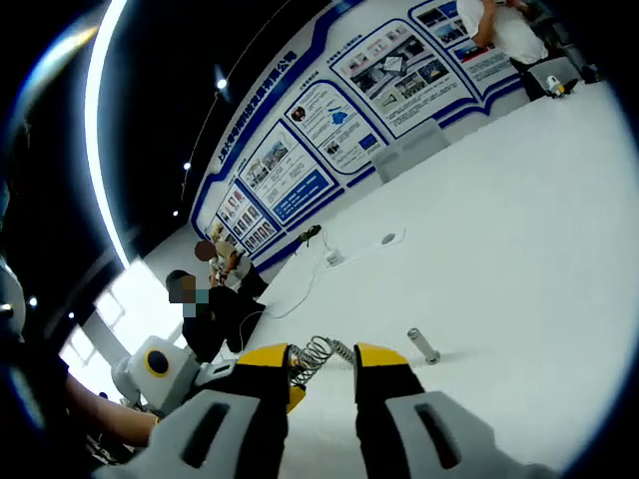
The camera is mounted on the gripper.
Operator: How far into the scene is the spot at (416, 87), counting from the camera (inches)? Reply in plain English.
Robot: The z-distance from the camera to the spot at (416, 87) is 53.8 inches.
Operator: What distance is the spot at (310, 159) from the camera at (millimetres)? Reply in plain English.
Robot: The z-distance from the camera to the spot at (310, 159) is 2291 millimetres.
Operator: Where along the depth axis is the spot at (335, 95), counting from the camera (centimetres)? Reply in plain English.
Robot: The spot at (335, 95) sits 171.7 centimetres from the camera.
